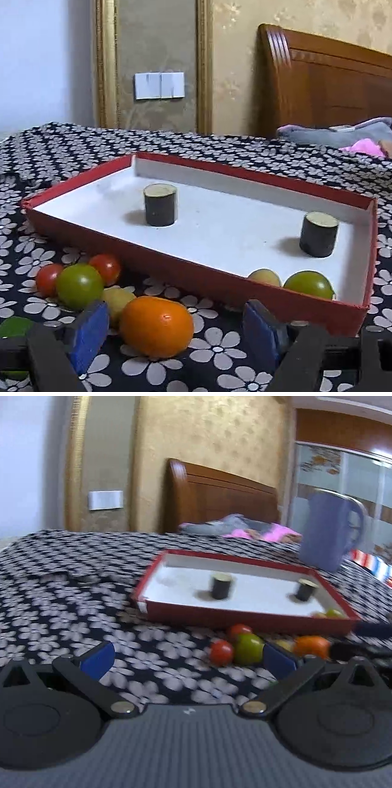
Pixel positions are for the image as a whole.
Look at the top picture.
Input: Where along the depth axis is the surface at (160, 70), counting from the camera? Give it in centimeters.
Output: Roughly 111.1 cm from the viewpoint.
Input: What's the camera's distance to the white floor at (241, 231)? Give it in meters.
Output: The white floor at (241, 231) sits about 0.331 m away.
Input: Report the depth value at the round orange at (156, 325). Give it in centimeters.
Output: Maybe 17.5 cm.
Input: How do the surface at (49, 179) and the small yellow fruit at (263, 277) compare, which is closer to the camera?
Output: The small yellow fruit at (263, 277).
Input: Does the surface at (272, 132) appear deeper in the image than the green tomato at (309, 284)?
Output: Yes.
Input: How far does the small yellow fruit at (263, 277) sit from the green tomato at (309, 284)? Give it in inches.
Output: Close to 1.3 in.
